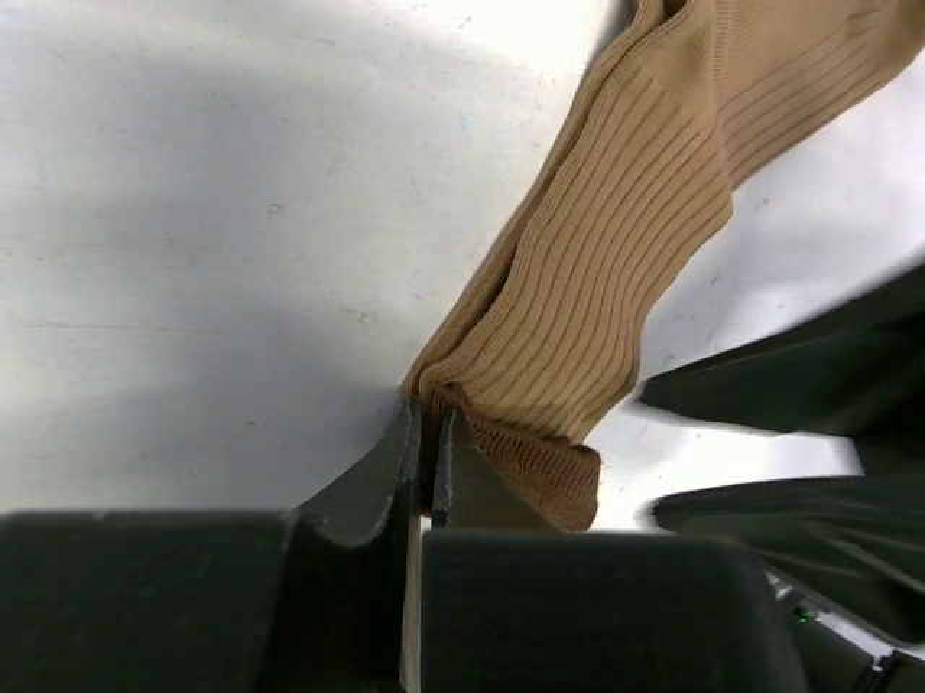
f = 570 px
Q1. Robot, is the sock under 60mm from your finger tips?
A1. No.

